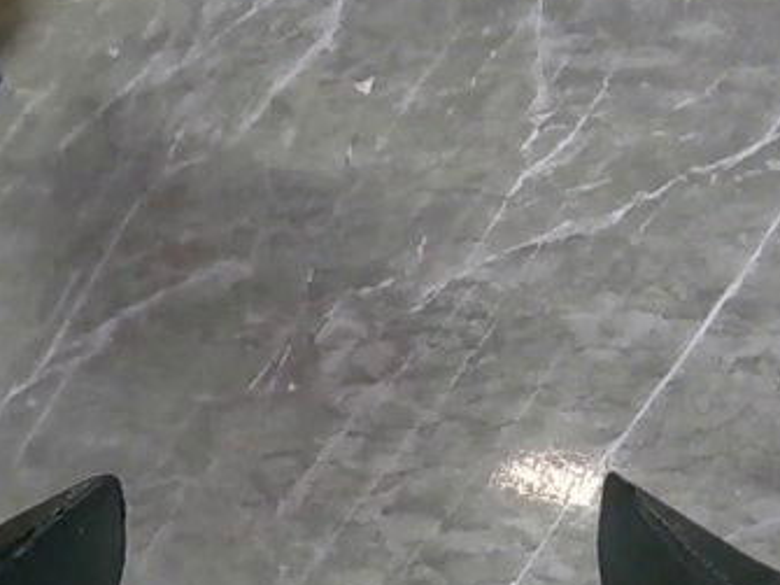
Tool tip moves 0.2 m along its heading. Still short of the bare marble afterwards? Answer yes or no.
yes
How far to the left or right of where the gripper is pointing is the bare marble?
0.018 m right or so.
